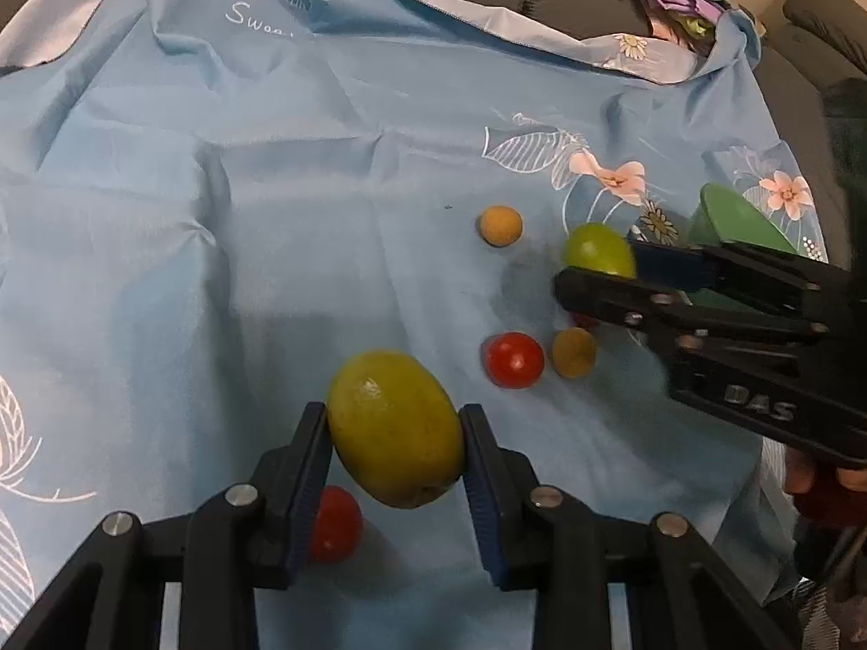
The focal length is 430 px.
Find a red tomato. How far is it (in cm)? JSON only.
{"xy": [338, 526], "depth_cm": 13.3}
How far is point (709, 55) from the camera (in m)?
0.478
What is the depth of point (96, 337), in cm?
15.8
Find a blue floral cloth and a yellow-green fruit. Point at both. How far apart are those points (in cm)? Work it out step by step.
Blue floral cloth: at (111, 276), depth ≈ 16.6 cm
Yellow-green fruit: at (392, 420), depth ≈ 10.0 cm
Difference across the image ≈ 14.0 cm
Depth difference = 16.6 - 10.0 = 6.6 cm
Distance = √(difference across the image² + depth difference²) = √(14.0² + 6.6²) = 15.5 cm
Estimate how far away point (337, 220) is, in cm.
24.2
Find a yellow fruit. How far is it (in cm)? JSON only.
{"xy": [500, 223], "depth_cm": 25.5}
